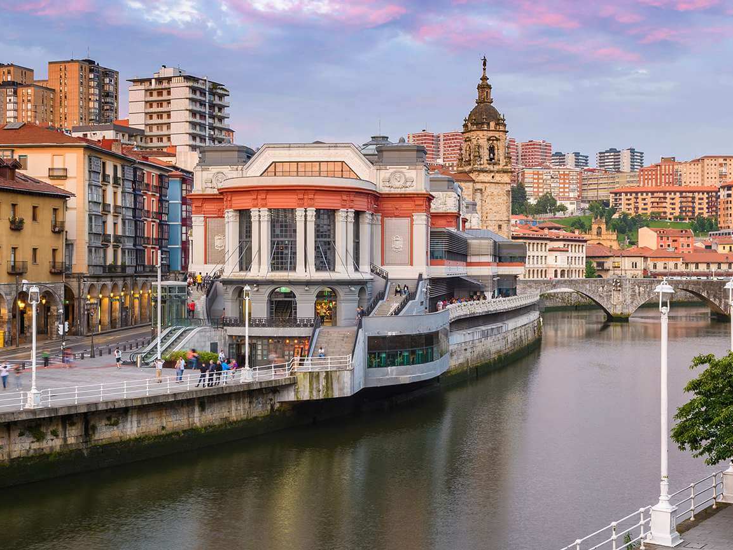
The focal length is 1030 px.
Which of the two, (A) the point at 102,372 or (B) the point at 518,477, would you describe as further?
(A) the point at 102,372

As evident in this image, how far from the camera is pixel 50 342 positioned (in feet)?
240

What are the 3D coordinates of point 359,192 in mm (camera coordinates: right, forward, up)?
(-474, 65686, 5270)

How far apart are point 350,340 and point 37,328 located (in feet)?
110

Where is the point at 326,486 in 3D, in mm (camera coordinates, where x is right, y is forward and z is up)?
(-1620, 41078, -8466)

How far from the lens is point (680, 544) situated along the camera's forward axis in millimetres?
26091

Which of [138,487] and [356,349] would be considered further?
[356,349]

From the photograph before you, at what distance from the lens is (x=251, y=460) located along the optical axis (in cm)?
4482

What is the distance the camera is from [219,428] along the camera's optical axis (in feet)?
154

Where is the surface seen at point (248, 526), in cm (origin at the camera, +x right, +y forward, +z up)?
(-404, 3508, -861)

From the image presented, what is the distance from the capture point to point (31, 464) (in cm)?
3861

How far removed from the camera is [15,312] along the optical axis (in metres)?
73.2

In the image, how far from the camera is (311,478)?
42.4 metres

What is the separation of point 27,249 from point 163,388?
33.3 meters

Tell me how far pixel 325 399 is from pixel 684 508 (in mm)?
21375

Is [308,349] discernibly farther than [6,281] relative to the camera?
No

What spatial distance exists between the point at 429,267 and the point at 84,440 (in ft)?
129

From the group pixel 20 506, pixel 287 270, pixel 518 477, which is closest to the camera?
pixel 20 506

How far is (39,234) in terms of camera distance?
247 ft

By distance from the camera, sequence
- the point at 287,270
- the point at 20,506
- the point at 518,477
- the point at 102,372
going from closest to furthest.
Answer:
the point at 20,506, the point at 518,477, the point at 102,372, the point at 287,270

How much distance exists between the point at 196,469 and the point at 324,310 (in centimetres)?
2138

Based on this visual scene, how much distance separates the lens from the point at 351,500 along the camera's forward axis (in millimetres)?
38996

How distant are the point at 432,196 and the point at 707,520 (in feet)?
151
